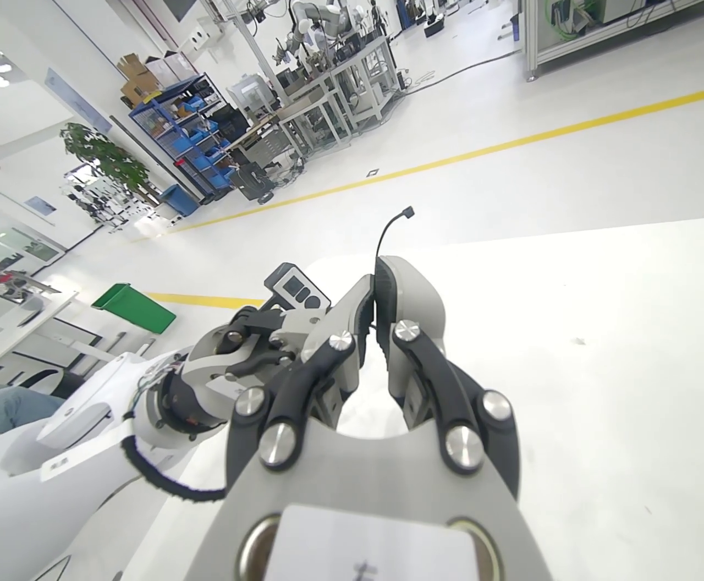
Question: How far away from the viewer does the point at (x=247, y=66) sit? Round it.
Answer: 422 centimetres

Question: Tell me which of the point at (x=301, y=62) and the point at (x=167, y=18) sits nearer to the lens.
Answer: the point at (x=301, y=62)

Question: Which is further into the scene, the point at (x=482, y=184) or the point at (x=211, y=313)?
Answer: the point at (x=211, y=313)

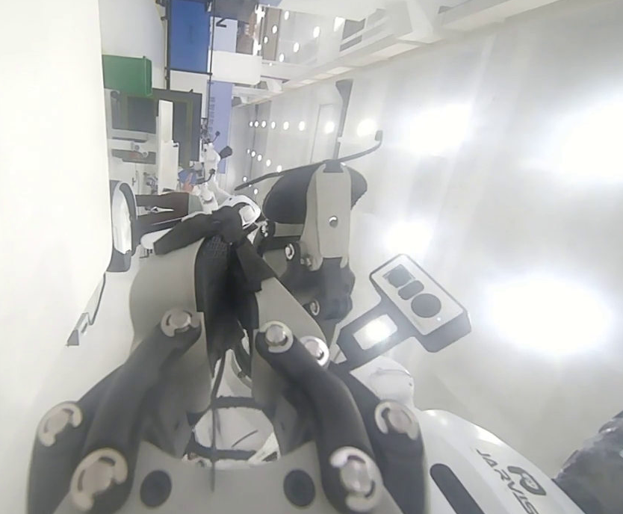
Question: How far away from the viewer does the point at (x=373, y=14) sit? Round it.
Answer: 500 centimetres

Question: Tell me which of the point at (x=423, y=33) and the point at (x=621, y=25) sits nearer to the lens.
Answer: the point at (x=621, y=25)

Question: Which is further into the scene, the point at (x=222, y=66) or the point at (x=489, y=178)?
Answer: the point at (x=222, y=66)

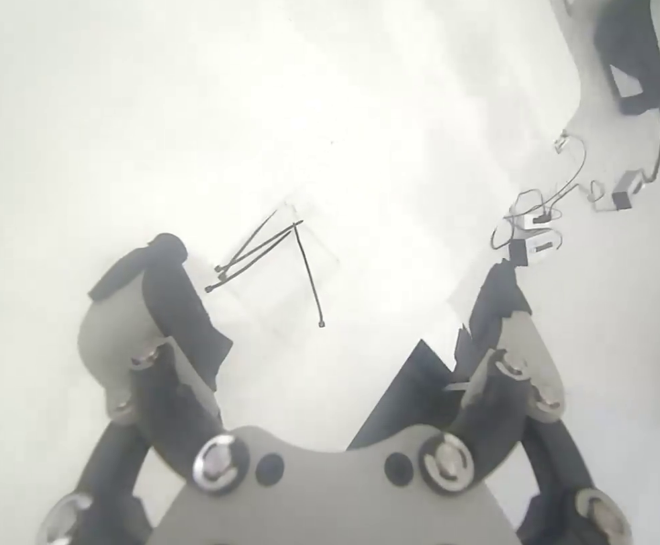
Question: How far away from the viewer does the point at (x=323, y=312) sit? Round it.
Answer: 30 centimetres

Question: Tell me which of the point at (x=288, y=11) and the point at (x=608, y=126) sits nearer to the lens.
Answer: the point at (x=288, y=11)

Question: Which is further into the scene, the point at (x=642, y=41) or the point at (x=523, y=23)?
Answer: the point at (x=642, y=41)

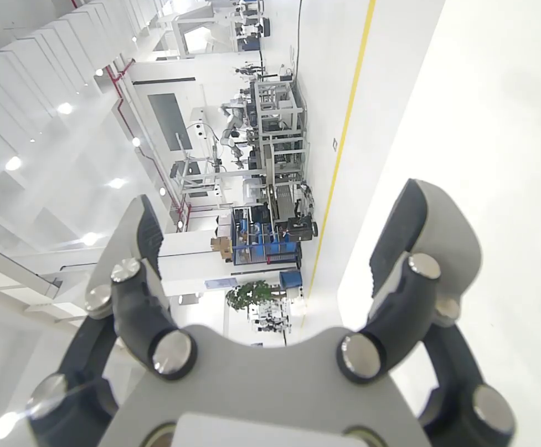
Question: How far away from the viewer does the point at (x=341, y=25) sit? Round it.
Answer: 199 centimetres

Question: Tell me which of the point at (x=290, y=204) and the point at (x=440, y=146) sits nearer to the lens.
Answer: the point at (x=440, y=146)

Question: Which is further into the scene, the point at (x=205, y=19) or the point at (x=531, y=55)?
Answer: the point at (x=205, y=19)

